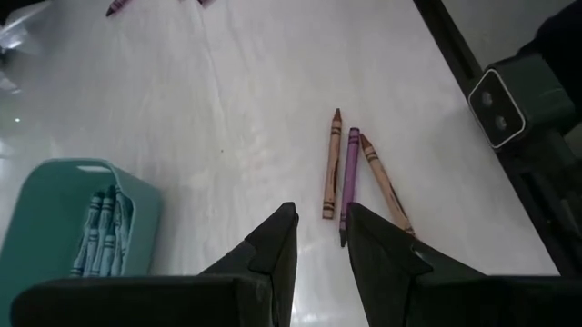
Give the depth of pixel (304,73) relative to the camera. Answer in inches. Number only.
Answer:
11.0
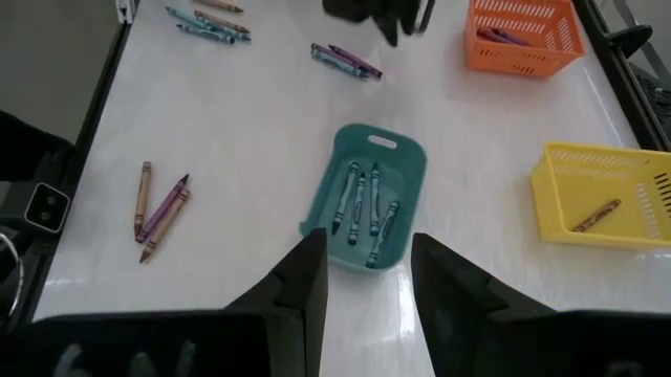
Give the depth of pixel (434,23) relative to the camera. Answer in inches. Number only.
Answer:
21.8
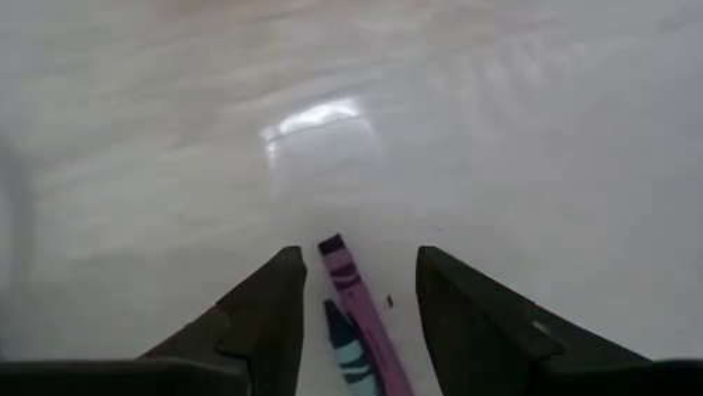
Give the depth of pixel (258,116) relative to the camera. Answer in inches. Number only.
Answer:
5.4
